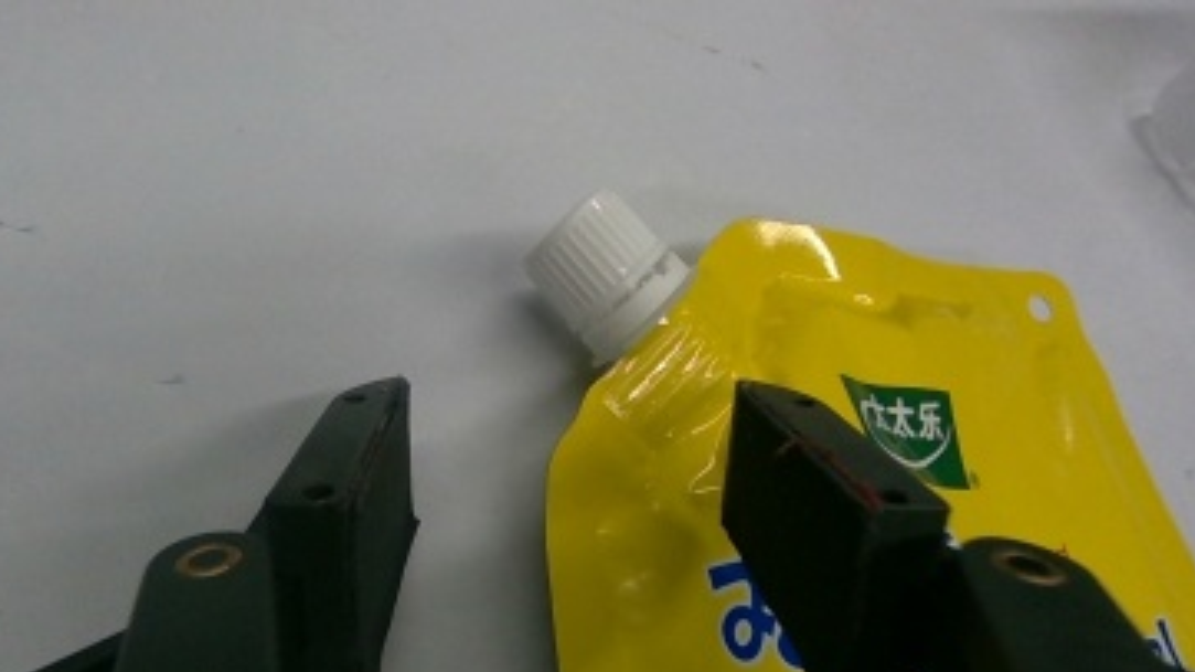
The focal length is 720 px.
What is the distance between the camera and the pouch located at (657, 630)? The photo places the pouch located at (657, 630) at a depth of 10.0 cm.
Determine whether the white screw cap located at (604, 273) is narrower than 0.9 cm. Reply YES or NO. NO
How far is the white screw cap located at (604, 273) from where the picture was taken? From the look of it, the white screw cap located at (604, 273) is 11.7 cm from the camera.
